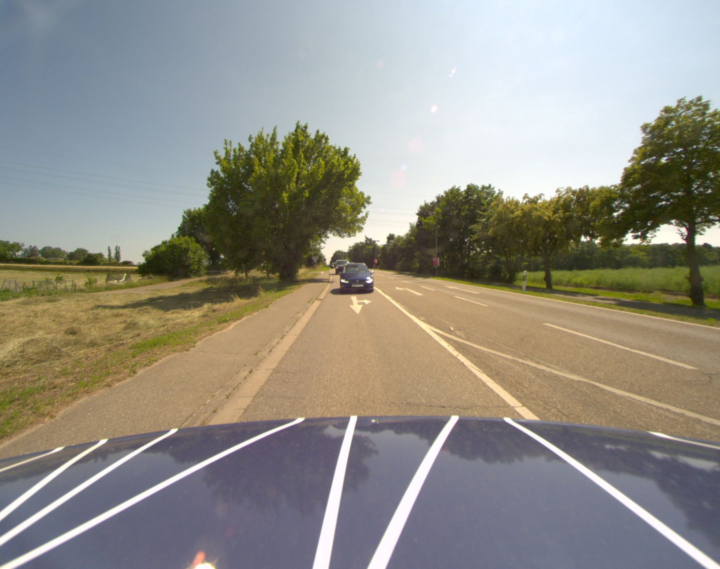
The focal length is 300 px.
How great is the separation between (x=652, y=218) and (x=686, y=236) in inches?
66.4

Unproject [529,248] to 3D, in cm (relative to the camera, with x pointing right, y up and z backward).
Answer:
(1175, 252, -2090)

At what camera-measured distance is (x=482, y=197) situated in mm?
31916

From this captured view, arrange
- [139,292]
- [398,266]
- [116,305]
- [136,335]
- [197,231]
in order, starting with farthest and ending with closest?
[398,266], [197,231], [139,292], [116,305], [136,335]

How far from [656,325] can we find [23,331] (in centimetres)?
1999

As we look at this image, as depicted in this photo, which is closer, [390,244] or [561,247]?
[561,247]

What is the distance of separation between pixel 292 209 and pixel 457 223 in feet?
60.7

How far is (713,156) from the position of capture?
1109cm

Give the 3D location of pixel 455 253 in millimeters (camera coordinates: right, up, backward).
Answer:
(13171, 4346, -41502)

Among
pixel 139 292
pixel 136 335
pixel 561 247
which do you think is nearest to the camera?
pixel 136 335

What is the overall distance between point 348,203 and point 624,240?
69.4ft

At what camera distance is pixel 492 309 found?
10.3 metres

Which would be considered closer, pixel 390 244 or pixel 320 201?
pixel 320 201

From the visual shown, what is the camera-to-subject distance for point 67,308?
67.5ft

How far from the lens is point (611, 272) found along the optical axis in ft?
103

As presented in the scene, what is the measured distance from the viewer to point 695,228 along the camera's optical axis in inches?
496

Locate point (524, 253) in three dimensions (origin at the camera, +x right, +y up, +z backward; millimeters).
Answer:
(12312, 2395, -22617)

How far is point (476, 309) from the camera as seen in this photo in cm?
1019

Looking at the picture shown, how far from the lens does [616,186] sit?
13.9m

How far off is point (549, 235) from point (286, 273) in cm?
2171

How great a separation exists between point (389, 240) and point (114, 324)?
70870mm

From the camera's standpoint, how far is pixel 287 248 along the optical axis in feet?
83.9

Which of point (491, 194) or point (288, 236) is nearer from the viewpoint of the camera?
point (288, 236)
